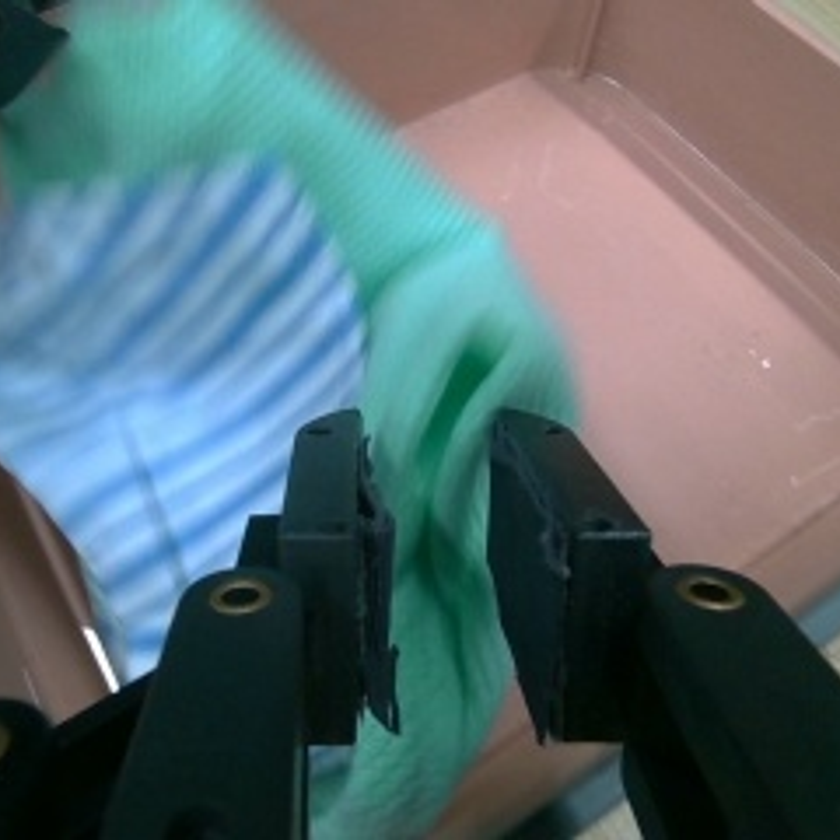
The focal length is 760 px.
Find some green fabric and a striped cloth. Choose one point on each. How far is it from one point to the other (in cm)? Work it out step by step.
Green fabric: at (180, 85), depth ≈ 12.9 cm
Striped cloth: at (131, 330), depth ≈ 13.1 cm
Difference across the image ≈ 4.2 cm
Depth difference = 13.1 − 12.9 = 0.2 cm
Distance = √(difference across the image² + depth difference²) = √(4.2² + 0.2²) = 4.2 cm
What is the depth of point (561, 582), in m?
0.071
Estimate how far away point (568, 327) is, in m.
0.223
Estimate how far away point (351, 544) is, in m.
0.069
